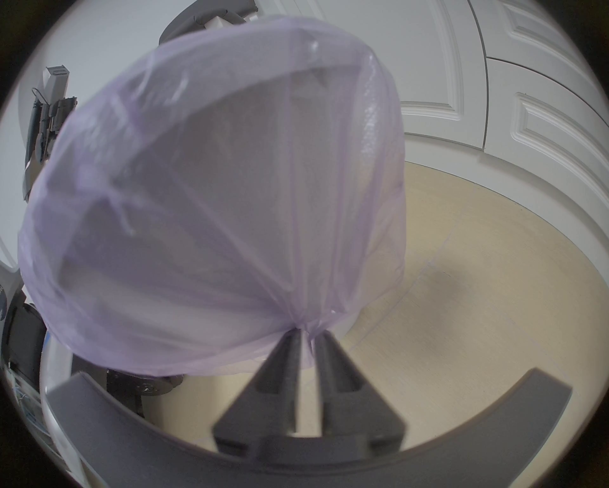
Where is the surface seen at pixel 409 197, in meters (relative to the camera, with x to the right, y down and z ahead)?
(0.211, -0.094, 0.288)

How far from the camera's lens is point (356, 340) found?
18.6cm

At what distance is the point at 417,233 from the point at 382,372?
21.2cm

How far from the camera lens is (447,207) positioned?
0.236 m

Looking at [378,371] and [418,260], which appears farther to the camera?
[418,260]

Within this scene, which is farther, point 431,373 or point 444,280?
point 444,280

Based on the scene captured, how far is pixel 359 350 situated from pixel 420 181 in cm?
35.1

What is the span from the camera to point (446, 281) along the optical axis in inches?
6.95

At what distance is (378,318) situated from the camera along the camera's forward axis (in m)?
0.191

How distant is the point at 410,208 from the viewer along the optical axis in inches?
10.74

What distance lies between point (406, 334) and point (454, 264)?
122mm

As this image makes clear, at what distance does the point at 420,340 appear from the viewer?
0.153m

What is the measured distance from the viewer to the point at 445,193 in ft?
0.840

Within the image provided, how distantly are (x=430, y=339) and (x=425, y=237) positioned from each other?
15.3cm

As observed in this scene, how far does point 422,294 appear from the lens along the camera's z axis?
7.27 inches

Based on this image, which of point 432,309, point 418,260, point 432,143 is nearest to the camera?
point 432,309

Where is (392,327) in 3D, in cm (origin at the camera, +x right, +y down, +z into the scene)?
(11.1, 10.3, 17.7)

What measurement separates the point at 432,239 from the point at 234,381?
1.249 feet

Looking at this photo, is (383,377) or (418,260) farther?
(418,260)

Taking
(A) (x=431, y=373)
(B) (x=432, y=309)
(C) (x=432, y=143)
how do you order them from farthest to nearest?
(C) (x=432, y=143) → (B) (x=432, y=309) → (A) (x=431, y=373)

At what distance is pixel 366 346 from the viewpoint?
6.95 inches

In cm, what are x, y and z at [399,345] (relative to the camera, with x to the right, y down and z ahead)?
(11.4, 12.0, 16.1)

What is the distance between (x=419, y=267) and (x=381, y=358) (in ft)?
0.444
